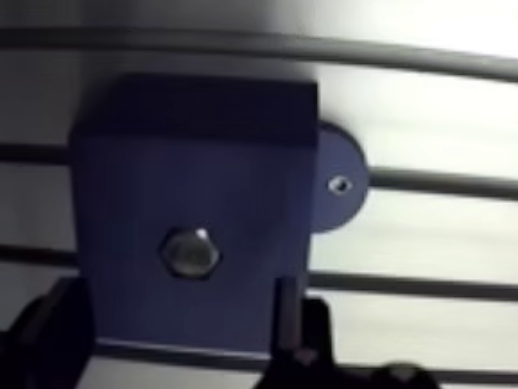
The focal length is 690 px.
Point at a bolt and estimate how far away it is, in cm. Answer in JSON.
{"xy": [190, 253], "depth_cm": 20.9}
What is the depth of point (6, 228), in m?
0.29
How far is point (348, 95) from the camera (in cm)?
25.7
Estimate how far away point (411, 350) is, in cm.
31.5
